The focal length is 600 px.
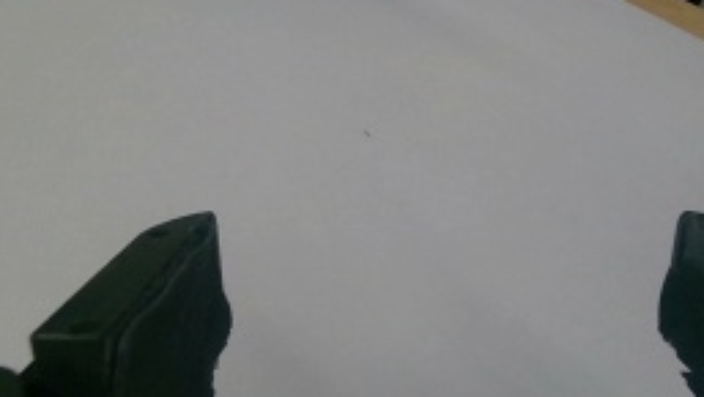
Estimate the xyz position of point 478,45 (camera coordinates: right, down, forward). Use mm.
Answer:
(64, -78, 299)

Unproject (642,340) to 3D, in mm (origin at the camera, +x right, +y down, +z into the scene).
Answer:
(93, 46, 184)

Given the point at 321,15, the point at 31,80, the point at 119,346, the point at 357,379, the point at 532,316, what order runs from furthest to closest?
1. the point at 321,15
2. the point at 31,80
3. the point at 532,316
4. the point at 357,379
5. the point at 119,346

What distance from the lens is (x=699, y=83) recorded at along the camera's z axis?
30.2 centimetres

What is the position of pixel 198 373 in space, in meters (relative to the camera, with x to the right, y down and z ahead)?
(-0.021, 0.025, 0.084)

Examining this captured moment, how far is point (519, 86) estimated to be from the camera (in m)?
0.279

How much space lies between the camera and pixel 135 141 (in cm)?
22.0

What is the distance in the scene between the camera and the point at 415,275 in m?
0.192

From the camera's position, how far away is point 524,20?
0.324m

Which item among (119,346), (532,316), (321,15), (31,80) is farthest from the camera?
(321,15)

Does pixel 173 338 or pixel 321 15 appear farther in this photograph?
pixel 321 15

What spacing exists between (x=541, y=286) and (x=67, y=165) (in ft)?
0.541

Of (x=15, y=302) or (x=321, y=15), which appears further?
(x=321, y=15)

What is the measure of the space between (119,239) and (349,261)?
0.071 metres

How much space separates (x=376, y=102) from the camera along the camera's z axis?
255 mm

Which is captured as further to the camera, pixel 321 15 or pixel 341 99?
pixel 321 15

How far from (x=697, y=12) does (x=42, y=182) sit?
0.430 meters

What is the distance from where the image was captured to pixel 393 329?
0.176 meters

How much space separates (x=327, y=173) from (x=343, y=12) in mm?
120

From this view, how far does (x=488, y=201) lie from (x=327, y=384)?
0.096 meters

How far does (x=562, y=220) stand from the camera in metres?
0.218

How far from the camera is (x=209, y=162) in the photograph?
216 millimetres

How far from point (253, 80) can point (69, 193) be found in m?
0.088
